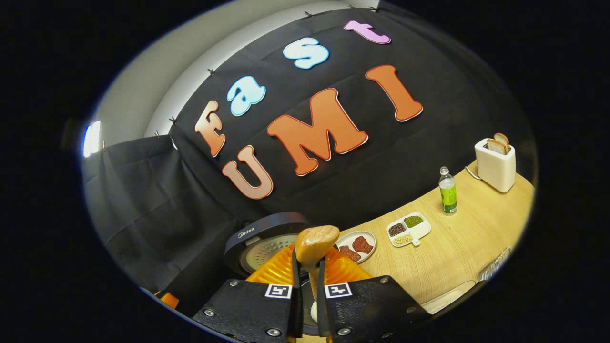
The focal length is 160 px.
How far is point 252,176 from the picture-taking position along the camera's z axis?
0.808 meters

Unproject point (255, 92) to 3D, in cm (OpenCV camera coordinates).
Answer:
(-25.0, -46.1, 61.9)

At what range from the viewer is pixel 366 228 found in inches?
25.40

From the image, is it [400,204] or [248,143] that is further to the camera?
[248,143]

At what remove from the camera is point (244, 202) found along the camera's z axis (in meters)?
0.944

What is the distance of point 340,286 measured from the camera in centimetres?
6.0

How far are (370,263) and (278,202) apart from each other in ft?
1.900

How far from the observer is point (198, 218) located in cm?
85.4

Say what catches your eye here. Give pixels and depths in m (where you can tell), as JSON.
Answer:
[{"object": "spoon", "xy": [315, 243], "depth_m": 0.098}, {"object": "green bottle", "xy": [448, 191]}]

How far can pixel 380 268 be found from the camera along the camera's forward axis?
371 millimetres

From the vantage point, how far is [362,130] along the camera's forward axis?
1.875 feet

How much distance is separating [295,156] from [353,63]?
1.873 feet

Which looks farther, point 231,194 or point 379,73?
point 231,194

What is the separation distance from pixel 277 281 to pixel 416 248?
0.515m

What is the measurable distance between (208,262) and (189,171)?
82.4cm

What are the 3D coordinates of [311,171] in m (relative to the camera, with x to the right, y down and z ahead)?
(0.024, -0.019, 0.696)

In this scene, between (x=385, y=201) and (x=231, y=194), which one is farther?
(x=231, y=194)

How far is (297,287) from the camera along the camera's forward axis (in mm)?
65
